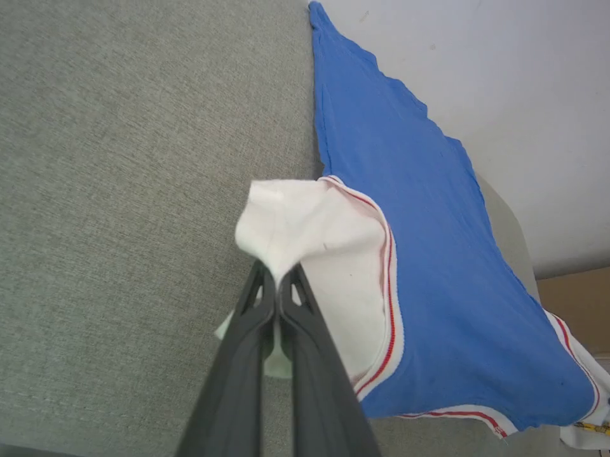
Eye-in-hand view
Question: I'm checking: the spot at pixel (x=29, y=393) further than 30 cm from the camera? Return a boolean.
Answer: false

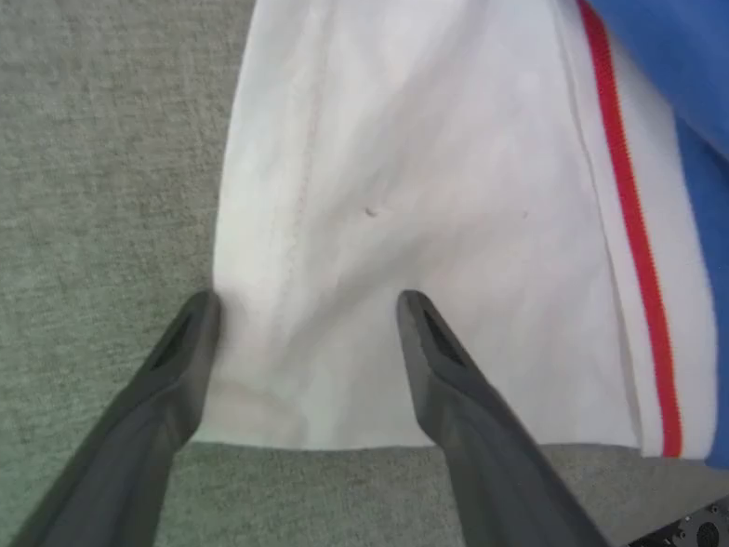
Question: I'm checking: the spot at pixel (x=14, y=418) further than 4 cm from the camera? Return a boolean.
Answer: true

